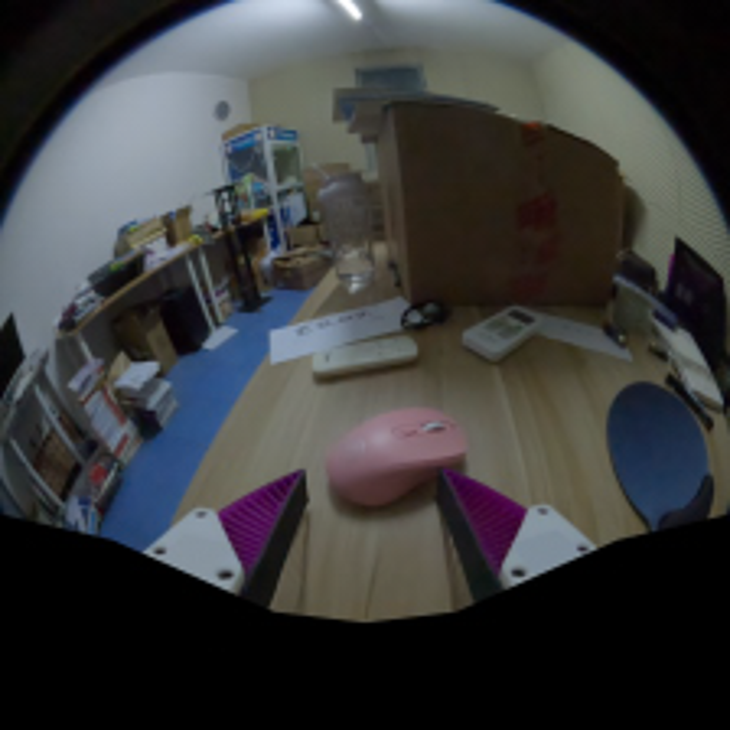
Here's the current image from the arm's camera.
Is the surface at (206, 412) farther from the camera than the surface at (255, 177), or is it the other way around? surface at (255, 177)
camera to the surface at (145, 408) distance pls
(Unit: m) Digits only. 1.19
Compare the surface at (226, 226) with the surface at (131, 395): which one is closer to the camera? surface at (131, 395)
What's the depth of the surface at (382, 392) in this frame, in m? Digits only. 0.29
